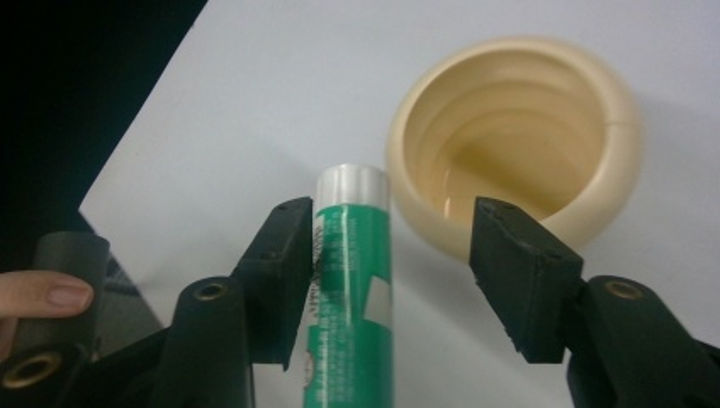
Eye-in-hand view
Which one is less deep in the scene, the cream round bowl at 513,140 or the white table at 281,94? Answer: Of the cream round bowl at 513,140 and the white table at 281,94, the one in front from the camera's view is the cream round bowl.
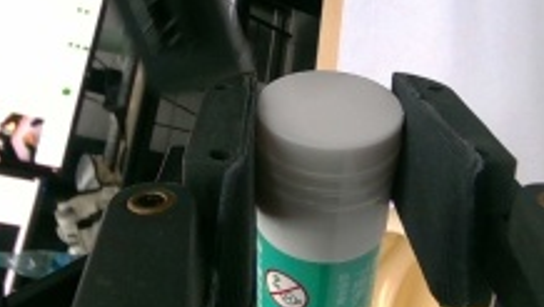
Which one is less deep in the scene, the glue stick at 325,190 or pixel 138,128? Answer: Of the glue stick at 325,190 and pixel 138,128, the one in front from the camera's view is the glue stick at 325,190.
